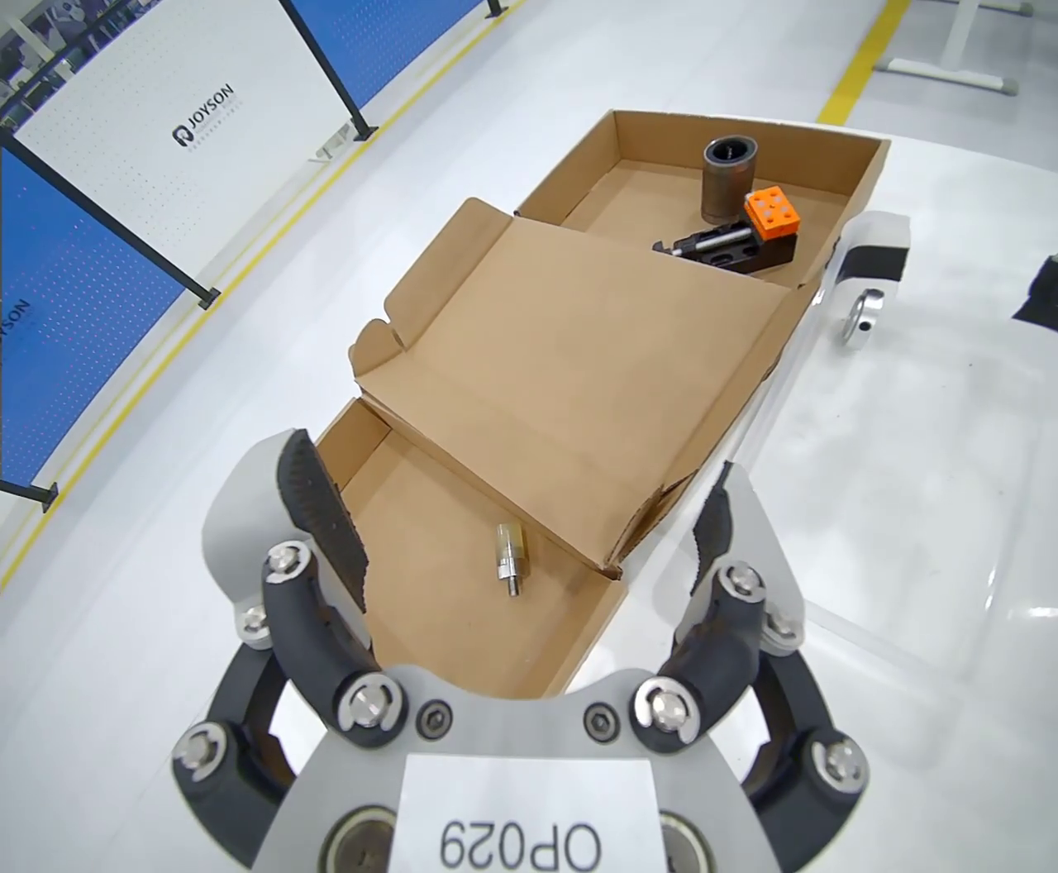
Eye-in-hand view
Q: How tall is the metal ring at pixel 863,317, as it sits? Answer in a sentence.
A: Its top is 0.043 m up.
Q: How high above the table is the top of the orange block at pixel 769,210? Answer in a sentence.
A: Its top is 0.045 m up.
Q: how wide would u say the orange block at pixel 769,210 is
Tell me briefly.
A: Around 0.039 m, I'd say.
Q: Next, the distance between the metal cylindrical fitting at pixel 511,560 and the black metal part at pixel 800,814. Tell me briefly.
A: About 0.284 m, straight-line.
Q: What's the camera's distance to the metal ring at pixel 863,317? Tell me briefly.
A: 0.303 m.
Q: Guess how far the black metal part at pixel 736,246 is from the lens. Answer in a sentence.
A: Its depth is about 0.397 m.
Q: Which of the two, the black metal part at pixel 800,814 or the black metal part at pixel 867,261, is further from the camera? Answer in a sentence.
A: It's the black metal part at pixel 867,261.
